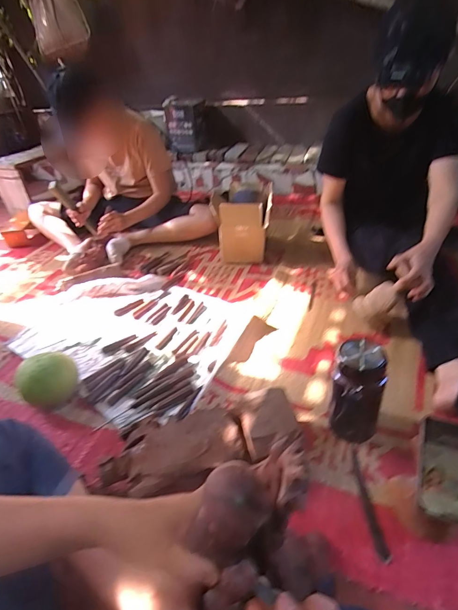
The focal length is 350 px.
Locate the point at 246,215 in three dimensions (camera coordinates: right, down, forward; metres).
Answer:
(0.059, -0.309, 1.208)

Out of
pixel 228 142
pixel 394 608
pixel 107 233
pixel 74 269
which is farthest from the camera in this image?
pixel 228 142

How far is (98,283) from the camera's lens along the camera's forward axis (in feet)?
3.911

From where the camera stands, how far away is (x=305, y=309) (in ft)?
3.499

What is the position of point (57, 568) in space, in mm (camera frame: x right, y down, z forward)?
(-254, 389, 520)

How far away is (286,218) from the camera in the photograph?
5.399ft

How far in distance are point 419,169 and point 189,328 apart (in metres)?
0.848

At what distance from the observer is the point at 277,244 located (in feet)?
4.685

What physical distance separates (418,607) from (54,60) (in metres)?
2.674

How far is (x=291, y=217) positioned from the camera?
1.637m

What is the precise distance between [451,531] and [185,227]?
1.233 m

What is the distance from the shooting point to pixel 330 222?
121.2 cm

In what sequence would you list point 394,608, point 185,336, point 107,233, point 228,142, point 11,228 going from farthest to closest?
point 228,142, point 11,228, point 107,233, point 185,336, point 394,608

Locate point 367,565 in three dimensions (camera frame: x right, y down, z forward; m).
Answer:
(0.215, 0.406, 0.541)

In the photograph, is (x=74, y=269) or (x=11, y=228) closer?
(x=74, y=269)

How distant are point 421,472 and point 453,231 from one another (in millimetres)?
1133

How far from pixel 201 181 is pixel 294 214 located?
1.978ft

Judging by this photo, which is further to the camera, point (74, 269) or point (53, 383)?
point (74, 269)

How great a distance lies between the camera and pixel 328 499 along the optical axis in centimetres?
63.2

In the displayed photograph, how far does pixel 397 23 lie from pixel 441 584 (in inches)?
42.15

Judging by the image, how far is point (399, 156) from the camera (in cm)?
103.8

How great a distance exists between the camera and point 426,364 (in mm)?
834
